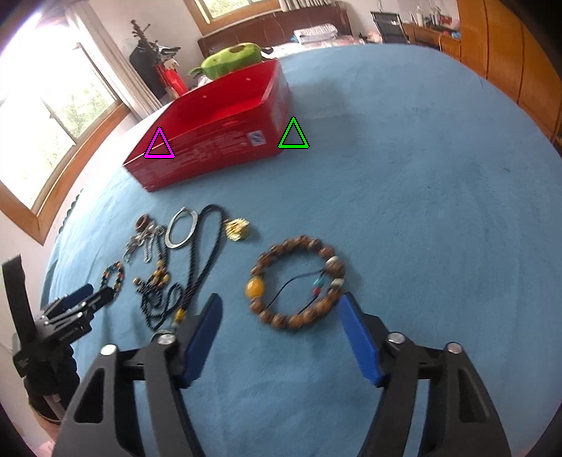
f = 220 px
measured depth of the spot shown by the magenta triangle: 13.3 inches
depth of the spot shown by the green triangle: 10.2 inches
